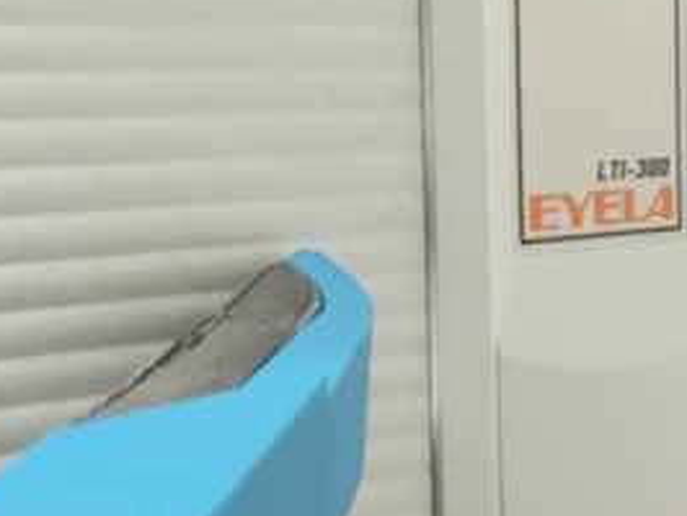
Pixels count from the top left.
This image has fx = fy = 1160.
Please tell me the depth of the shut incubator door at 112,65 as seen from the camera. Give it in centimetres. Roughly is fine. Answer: Somewhere near 13 centimetres.
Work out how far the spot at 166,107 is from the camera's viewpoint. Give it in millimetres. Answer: Estimated at 134 millimetres.
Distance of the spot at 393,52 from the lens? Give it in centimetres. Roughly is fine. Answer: 15 centimetres.
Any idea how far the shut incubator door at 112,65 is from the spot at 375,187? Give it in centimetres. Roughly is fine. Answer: About 4 centimetres.
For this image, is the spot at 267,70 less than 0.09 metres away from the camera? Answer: no
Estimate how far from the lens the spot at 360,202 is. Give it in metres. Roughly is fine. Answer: The depth is 0.15 metres.
